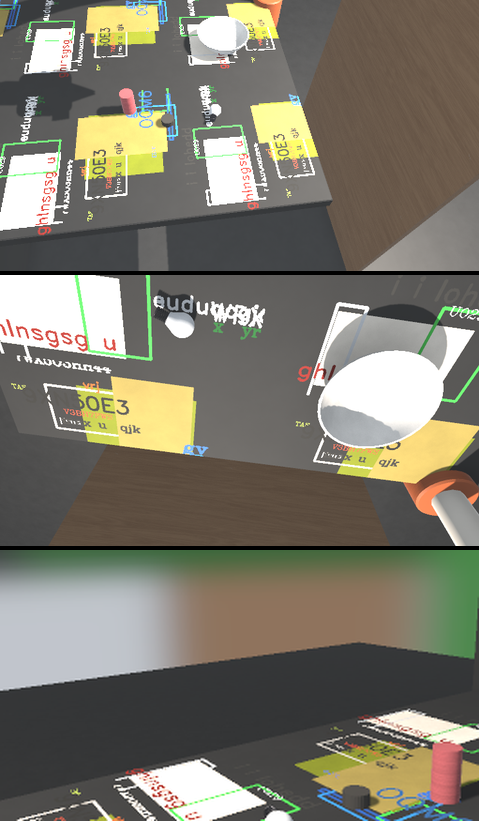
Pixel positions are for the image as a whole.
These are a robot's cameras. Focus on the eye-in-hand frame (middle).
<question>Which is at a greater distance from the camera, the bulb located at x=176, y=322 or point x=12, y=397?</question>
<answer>point x=12, y=397</answer>
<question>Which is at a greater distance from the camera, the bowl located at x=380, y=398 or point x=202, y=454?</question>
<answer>point x=202, y=454</answer>
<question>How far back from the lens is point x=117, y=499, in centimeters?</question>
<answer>70.3</answer>
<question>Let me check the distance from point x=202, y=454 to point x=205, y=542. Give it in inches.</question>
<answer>11.8</answer>
